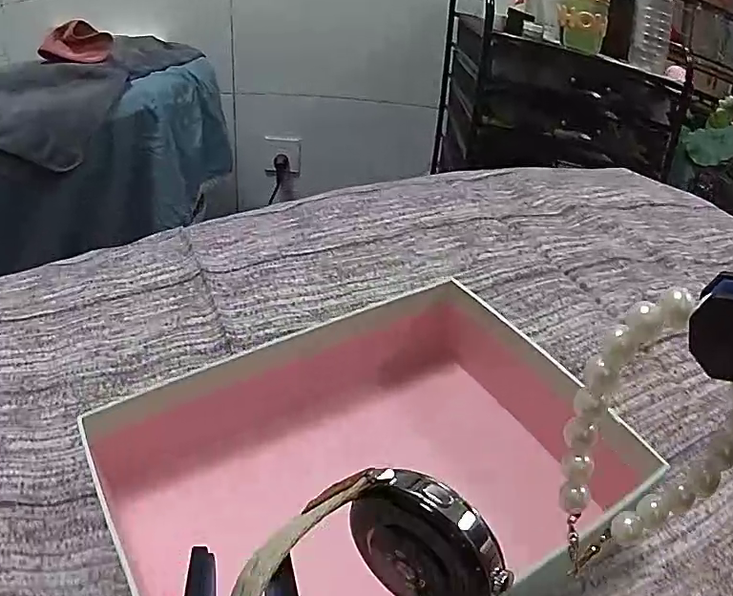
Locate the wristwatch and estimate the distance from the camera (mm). (425, 546), 116 mm
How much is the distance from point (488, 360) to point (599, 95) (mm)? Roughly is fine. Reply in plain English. I'd say 713 mm.
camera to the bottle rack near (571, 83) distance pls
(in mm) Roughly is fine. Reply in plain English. Roughly 834 mm.
